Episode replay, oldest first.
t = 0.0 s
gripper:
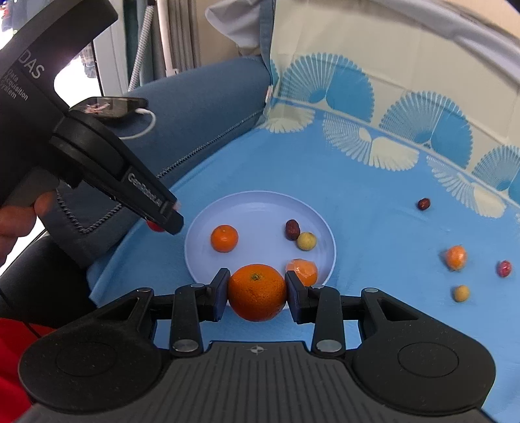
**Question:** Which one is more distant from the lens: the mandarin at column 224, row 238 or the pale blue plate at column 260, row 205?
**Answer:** The pale blue plate

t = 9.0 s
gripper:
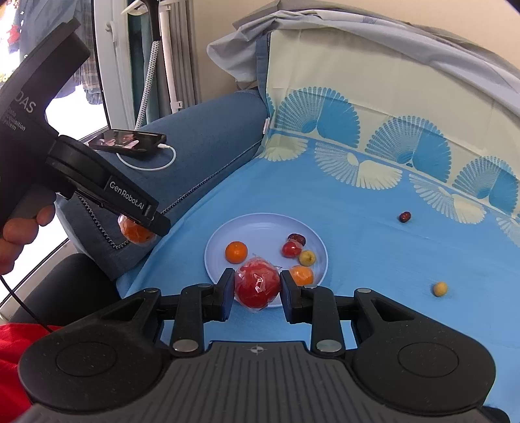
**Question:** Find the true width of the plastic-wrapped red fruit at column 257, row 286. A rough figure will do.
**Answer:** 1 in

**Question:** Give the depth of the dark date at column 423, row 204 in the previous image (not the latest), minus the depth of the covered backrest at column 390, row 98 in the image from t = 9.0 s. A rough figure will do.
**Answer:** -6 in

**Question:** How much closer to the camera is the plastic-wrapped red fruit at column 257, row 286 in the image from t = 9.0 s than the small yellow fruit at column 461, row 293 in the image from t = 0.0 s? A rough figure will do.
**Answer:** 5 in

